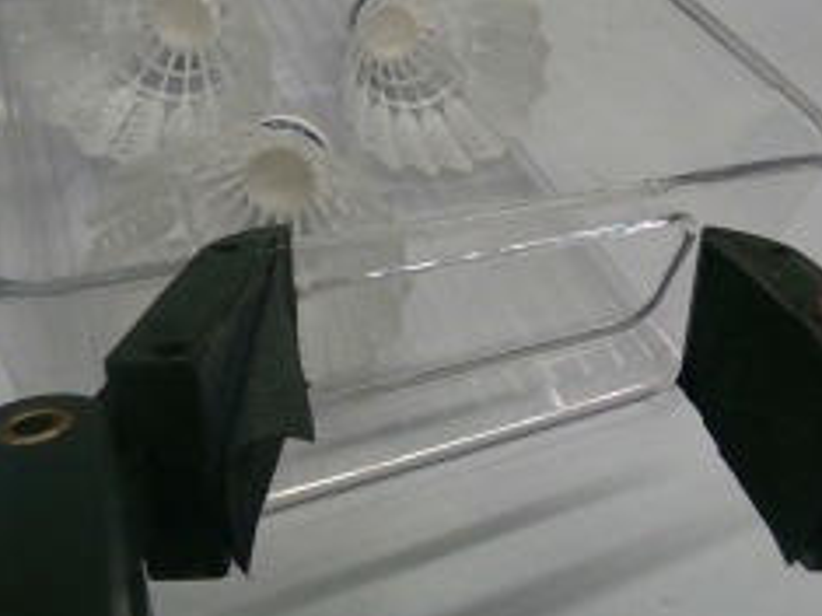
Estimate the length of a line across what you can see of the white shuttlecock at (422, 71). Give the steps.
True span ≈ 6.4 cm
Endpoints: (344, 71), (540, 71)
Span in pixels = 540 - 344 = 196 px
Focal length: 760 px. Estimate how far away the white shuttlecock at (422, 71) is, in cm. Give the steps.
Depth = focal length × true span / span in pixels = 760 × 6.4 / 196 = 24.8 cm
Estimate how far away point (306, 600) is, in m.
0.148
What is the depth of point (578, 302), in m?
0.220
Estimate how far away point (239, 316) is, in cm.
8.6
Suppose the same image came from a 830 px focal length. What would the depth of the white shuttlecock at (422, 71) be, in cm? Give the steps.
Depth = focal length × true span / span in pixels = 830 × 6.4 / 196 = 27.1 cm
